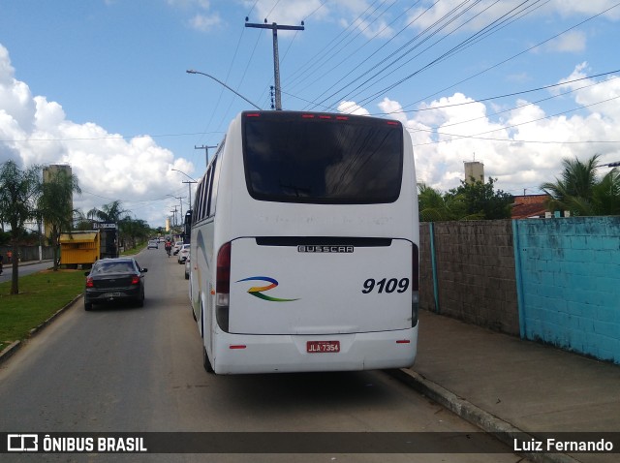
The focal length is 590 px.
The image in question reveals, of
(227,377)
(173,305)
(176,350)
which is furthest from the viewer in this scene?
(173,305)

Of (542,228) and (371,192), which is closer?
(371,192)

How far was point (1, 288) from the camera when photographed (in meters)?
26.0

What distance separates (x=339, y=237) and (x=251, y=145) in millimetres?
1464

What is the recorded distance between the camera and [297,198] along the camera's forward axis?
266 inches

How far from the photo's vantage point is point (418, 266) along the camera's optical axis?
23.6ft

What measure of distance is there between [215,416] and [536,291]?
5.76 m

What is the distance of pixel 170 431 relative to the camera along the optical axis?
20.4 feet

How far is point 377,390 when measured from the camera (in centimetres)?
791

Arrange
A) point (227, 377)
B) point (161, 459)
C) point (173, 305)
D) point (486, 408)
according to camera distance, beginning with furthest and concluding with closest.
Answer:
point (173, 305) > point (227, 377) > point (486, 408) > point (161, 459)

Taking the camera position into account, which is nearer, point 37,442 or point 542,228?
point 37,442

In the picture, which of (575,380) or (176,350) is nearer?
(575,380)

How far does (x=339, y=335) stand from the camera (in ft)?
22.4

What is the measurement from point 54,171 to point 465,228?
2704cm

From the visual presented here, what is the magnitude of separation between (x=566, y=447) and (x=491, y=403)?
1.43 metres

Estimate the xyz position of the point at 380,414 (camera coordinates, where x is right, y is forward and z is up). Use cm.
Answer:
(81, 683, -210)

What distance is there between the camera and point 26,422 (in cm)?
665

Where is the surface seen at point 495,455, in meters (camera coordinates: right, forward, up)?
(1.71, 5.46, -2.07)

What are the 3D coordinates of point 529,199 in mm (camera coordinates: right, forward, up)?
(20517, 55406, 3034)

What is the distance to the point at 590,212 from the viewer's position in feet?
47.1

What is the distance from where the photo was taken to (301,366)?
6.71 meters

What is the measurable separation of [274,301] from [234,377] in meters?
2.46

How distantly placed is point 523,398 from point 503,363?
1.80 m
